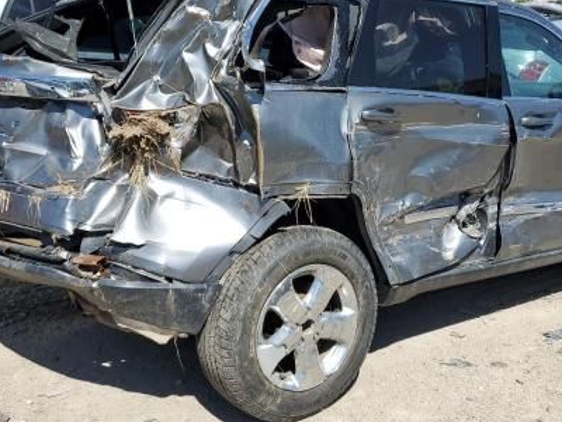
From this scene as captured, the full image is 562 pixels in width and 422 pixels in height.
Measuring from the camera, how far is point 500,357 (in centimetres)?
402

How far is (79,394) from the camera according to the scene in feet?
11.7

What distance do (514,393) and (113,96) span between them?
235 cm

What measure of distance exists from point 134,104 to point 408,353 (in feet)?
6.67

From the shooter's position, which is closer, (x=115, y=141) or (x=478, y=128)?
(x=115, y=141)

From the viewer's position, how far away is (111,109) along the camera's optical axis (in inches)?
118

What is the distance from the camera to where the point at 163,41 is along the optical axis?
3.12 m

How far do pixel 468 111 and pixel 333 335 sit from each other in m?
1.31

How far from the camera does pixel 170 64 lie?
3.05m

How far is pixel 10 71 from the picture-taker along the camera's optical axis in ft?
11.2

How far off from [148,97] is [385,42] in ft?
3.84

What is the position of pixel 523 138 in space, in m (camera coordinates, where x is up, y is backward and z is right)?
(0.38, -3.89, 1.28)

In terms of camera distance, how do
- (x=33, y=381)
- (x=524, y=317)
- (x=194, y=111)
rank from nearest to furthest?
(x=194, y=111), (x=33, y=381), (x=524, y=317)

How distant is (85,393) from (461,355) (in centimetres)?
194

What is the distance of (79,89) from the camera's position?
3020mm

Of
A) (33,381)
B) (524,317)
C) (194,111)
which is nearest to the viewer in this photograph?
(194,111)

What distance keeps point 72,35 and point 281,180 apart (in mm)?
1791

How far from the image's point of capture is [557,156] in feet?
13.5

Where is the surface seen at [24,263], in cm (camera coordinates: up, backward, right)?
(-21, -312, -104)

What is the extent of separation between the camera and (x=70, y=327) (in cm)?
425

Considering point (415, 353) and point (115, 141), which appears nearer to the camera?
point (115, 141)

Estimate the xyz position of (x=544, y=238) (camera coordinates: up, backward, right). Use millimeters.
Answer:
(-156, -4189, 1493)

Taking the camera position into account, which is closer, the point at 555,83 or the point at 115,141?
the point at 115,141
